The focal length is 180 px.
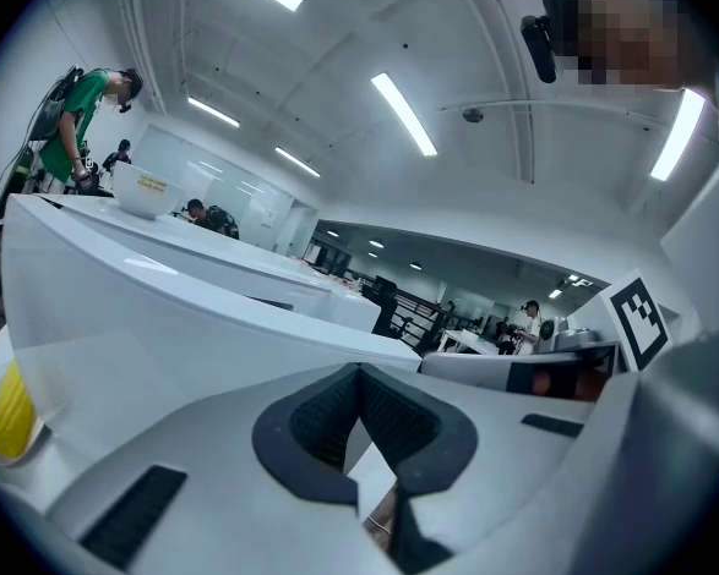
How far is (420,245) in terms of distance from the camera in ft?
15.137

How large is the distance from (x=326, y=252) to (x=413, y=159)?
269.2cm

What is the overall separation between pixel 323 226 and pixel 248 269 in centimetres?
534.3

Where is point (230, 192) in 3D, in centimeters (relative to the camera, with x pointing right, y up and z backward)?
(-318.2, 230.4, -365.4)

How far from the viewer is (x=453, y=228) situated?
281.2 cm

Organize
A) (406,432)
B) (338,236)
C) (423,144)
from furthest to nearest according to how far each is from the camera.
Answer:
1. (338,236)
2. (423,144)
3. (406,432)

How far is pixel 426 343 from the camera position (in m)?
2.911

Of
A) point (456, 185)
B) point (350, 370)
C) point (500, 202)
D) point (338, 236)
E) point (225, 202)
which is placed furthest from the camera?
point (338, 236)

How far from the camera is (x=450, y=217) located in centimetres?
286.0

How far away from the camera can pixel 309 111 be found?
281.5 centimetres

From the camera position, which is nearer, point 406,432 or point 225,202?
point 406,432

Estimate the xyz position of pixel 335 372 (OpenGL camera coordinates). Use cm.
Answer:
(-1.4, -4.9, -10.0)

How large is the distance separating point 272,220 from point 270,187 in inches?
35.94

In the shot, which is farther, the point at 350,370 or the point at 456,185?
the point at 456,185

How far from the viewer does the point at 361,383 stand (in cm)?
10.1

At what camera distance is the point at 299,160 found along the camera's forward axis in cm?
356.6

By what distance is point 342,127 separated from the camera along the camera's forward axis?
3.071m

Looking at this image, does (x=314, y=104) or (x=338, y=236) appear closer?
(x=314, y=104)

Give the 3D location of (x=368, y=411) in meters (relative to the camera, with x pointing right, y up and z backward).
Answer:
(0.005, -0.073, -0.098)

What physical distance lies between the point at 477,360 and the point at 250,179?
18.028 ft

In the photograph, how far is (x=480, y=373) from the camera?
102mm

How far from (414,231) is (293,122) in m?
3.794

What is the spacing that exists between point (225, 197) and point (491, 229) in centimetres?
561.2
